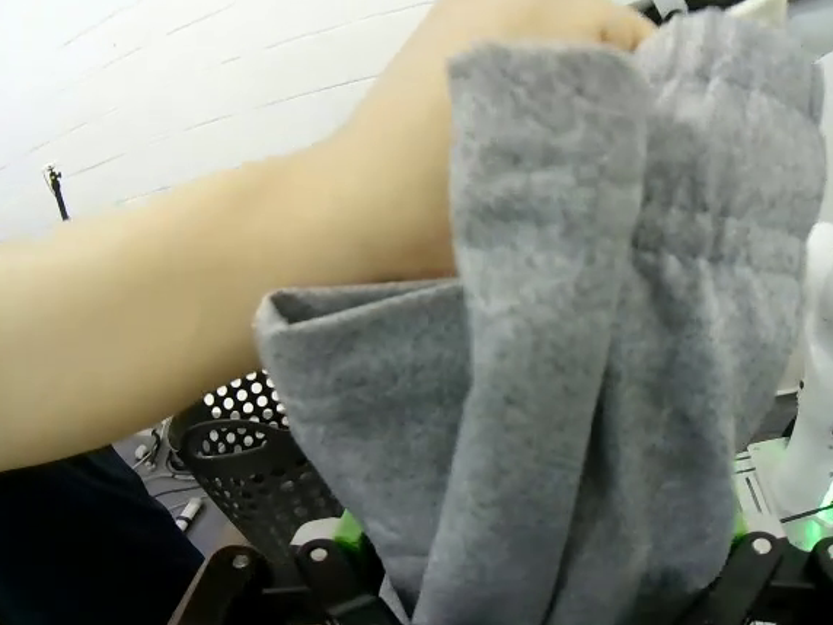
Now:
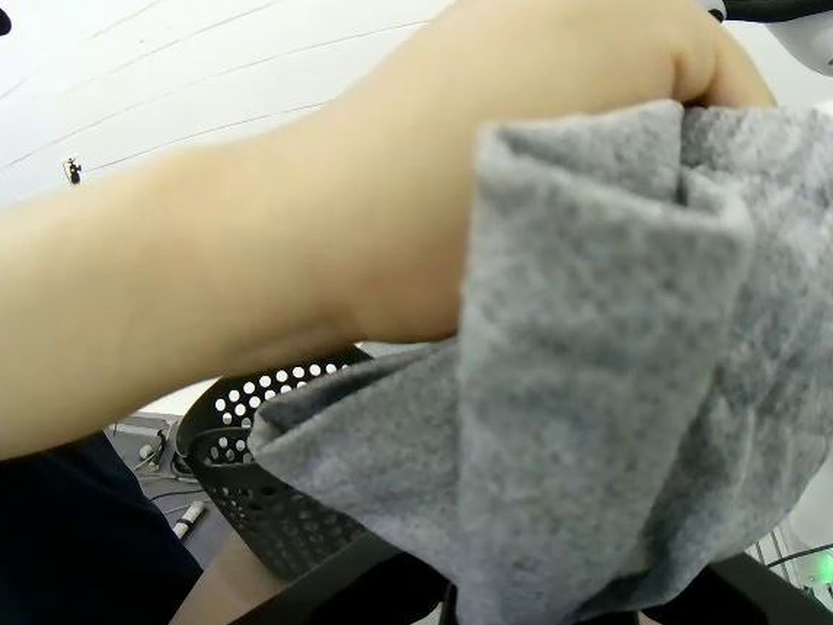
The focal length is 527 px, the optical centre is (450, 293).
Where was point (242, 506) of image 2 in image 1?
[235, 496]
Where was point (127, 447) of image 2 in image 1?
[125, 449]
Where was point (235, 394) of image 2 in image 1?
[222, 389]
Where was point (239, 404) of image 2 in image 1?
[227, 398]
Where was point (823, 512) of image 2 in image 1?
[804, 478]
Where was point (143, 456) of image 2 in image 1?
[139, 456]
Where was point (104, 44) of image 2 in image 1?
[77, 50]
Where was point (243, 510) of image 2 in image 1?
[237, 500]
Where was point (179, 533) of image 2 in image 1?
[182, 527]
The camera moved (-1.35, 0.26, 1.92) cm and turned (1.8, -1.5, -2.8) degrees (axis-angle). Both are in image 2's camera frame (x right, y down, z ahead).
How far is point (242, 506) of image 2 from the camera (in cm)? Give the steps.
In image 1: (235, 496)
Lens distortion: too large to triangulate
Depth ~ 45.7 cm
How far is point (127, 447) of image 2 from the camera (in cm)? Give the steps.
In image 1: (125, 449)
Lens distortion: too large to triangulate
Depth ~ 233.5 cm
